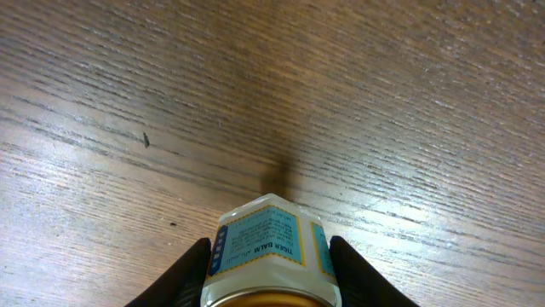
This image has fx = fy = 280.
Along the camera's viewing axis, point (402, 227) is 13.1cm out.
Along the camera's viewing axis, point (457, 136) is 10.8cm out.
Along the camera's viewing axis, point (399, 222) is 13.0cm out.
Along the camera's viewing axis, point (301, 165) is 11.5cm out.
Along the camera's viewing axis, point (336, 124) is 10.6cm out.
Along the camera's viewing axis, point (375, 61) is 9.5cm out.
